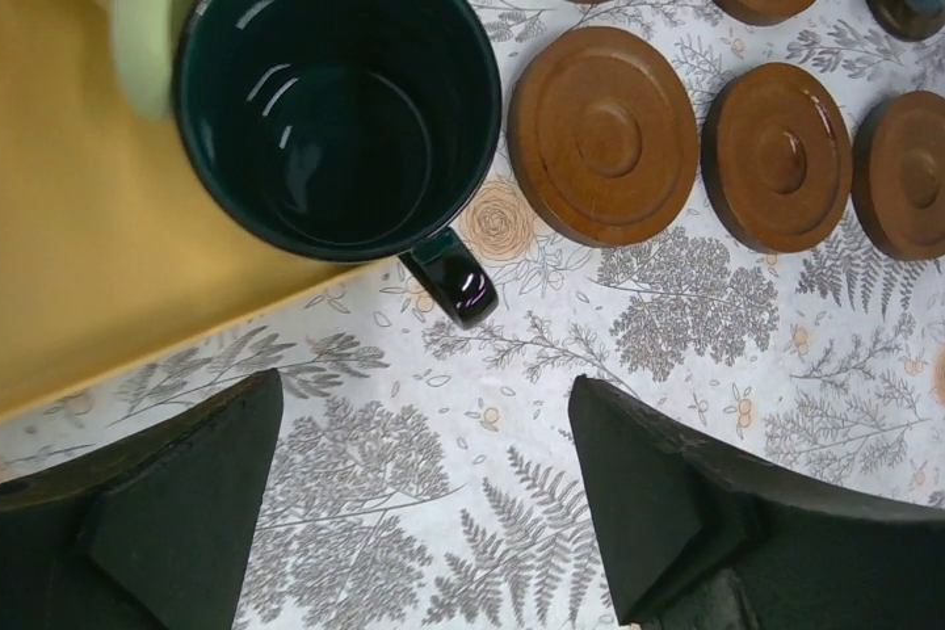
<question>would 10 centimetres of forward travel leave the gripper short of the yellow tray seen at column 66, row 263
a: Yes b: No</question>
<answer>b: No</answer>
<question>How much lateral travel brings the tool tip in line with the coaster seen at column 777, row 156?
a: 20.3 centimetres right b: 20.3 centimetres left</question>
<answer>a: 20.3 centimetres right</answer>
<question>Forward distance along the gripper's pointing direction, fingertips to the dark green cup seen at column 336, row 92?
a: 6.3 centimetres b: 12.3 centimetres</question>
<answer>b: 12.3 centimetres</answer>
